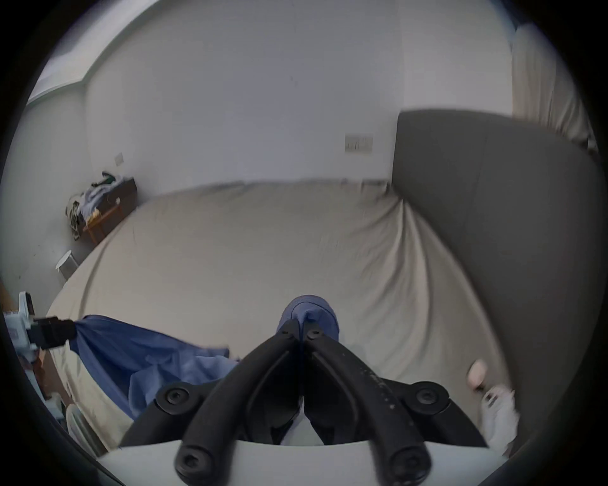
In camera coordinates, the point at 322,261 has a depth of 53.0 cm.
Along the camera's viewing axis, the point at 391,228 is 65.6 cm out.
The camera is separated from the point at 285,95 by 83.0 cm.
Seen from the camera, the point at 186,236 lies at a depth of 67.1 cm.
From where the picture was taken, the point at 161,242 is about 64.4 cm away.
